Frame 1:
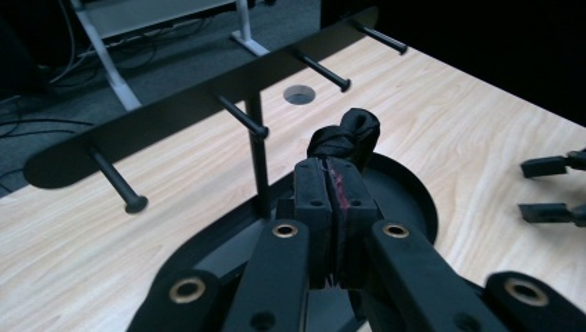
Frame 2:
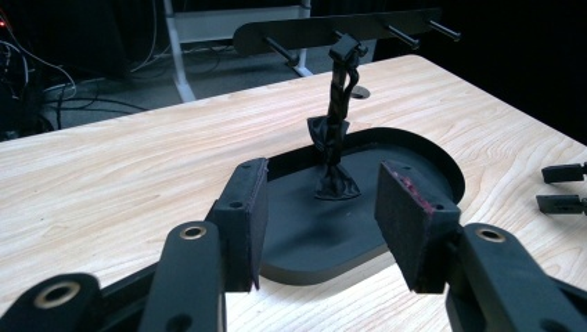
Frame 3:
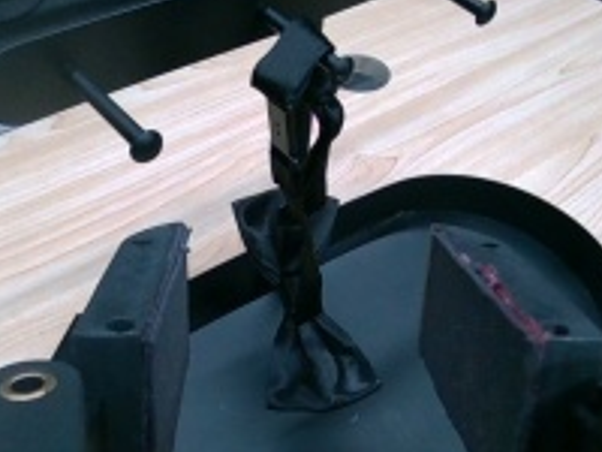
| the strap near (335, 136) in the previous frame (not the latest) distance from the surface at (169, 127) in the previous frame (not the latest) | 25.8cm |
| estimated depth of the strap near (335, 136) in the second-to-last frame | 30.9cm |
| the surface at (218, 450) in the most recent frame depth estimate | 29.6cm |
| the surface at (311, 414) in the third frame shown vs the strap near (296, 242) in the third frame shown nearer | The strap near (296, 242) in the third frame shown |
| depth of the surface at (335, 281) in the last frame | 36.7cm |
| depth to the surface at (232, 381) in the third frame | 32.1cm |
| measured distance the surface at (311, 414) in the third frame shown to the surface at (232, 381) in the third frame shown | 4.2cm |
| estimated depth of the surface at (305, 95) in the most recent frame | 19.9cm |
